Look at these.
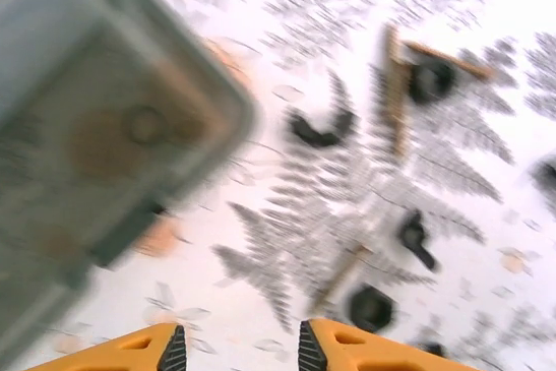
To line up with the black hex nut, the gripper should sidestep right.
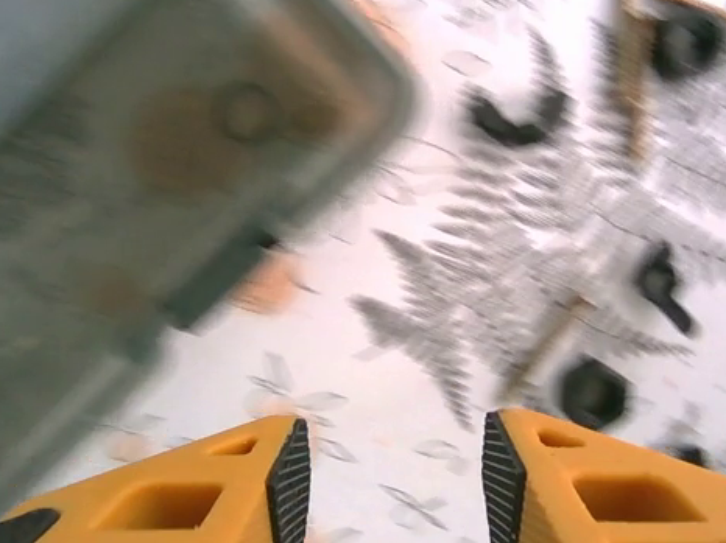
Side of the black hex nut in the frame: right.
